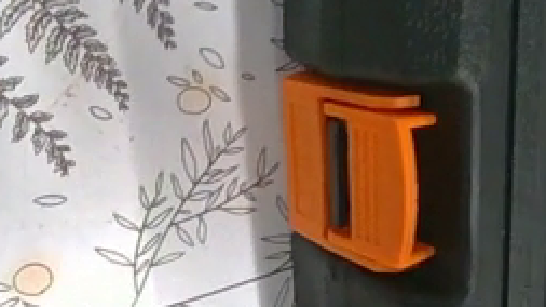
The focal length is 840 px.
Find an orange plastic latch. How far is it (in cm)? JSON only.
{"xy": [374, 178], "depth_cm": 16.5}
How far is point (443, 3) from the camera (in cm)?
15.2
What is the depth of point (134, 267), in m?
0.204
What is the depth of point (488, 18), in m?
0.153
